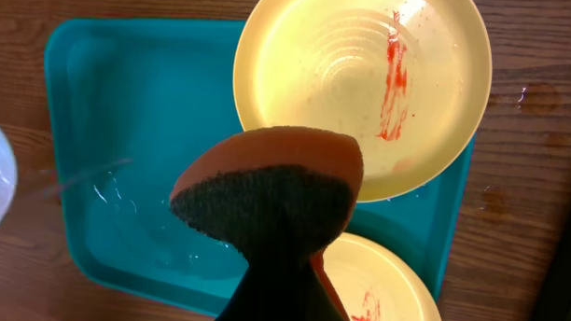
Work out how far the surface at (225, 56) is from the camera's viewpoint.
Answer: 0.274 meters.
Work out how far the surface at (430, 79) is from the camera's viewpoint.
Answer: 0.222 meters.
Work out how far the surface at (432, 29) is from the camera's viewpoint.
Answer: 0.211 meters.
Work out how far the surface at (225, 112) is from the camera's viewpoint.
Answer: 0.287 meters.
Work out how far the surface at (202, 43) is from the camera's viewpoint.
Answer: 0.276 meters.
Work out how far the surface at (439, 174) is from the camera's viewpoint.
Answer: 0.250 meters.
